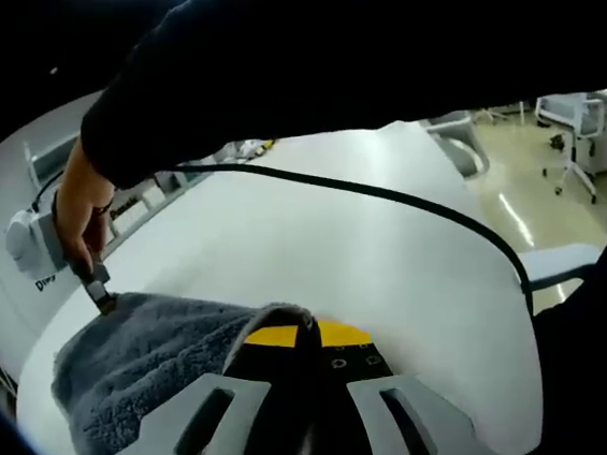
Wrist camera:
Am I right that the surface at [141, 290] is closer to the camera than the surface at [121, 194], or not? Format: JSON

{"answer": true}

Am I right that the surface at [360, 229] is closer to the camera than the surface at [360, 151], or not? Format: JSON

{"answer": true}

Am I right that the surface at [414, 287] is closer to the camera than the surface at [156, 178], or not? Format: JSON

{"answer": true}

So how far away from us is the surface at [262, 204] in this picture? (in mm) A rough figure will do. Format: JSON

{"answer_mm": 382}

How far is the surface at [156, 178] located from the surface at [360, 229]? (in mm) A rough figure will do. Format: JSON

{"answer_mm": 3299}

